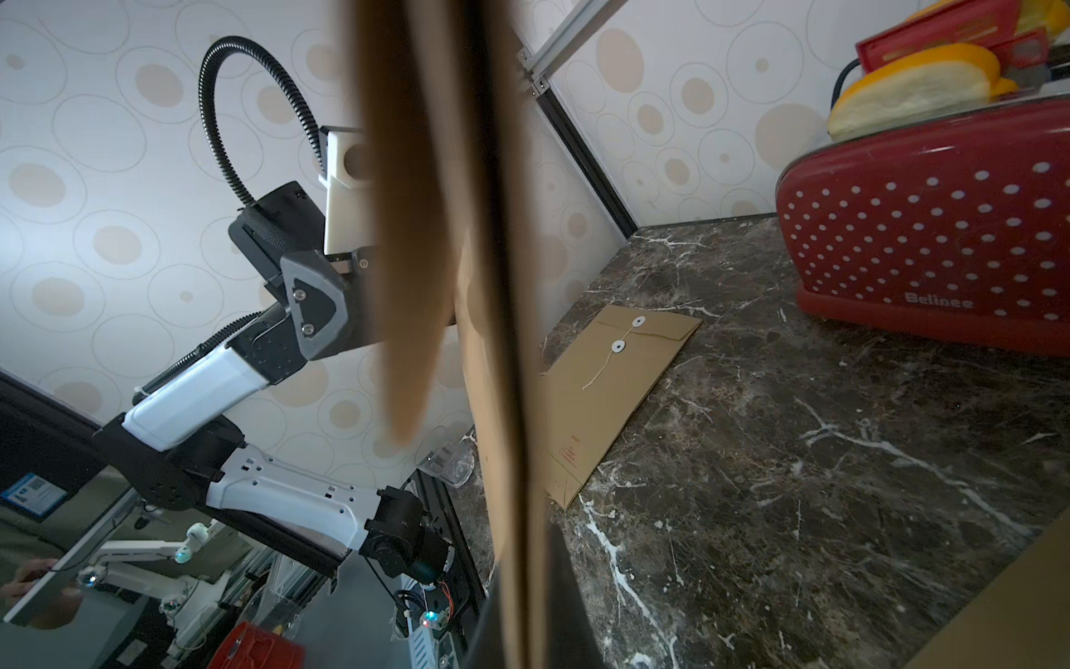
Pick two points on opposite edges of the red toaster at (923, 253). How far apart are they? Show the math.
True size ≈ 18.4 cm
Edges: (923, 122), (923, 335)
Size in the image = 335 − 122 = 213 px
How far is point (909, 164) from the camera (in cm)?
27.6
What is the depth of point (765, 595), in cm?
31.4
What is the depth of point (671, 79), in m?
0.632
